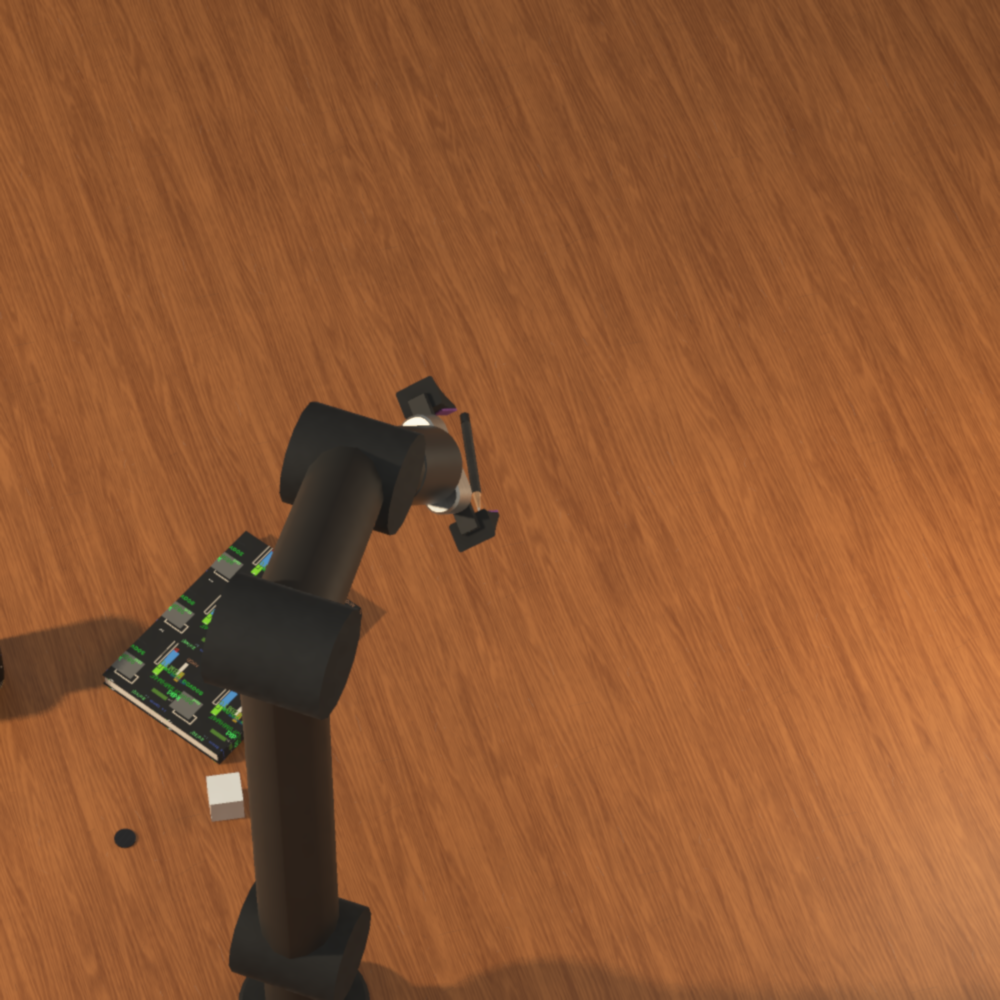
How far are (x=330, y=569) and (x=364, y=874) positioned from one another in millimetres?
634

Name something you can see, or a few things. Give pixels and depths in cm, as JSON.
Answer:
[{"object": "block", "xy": [225, 796], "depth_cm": 390.6}]

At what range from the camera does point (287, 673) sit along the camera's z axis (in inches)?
127.06

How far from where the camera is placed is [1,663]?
13.079 feet

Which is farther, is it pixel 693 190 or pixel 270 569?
pixel 693 190

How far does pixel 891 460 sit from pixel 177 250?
2.586ft

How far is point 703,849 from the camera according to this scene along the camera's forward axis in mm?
3915

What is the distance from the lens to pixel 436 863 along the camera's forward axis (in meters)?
3.903

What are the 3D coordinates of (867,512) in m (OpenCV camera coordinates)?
(0.373, 0.013, 4.142)

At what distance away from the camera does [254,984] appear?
12.425ft

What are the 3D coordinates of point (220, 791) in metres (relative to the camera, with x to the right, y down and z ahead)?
(-0.267, 0.279, 3.909)

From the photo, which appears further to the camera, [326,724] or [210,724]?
[210,724]

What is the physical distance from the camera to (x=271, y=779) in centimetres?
338.2

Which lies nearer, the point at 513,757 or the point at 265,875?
the point at 265,875

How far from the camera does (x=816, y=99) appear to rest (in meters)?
4.455

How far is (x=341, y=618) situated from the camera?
3.237 metres

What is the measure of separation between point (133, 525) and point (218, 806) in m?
0.359

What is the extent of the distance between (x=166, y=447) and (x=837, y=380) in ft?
2.287
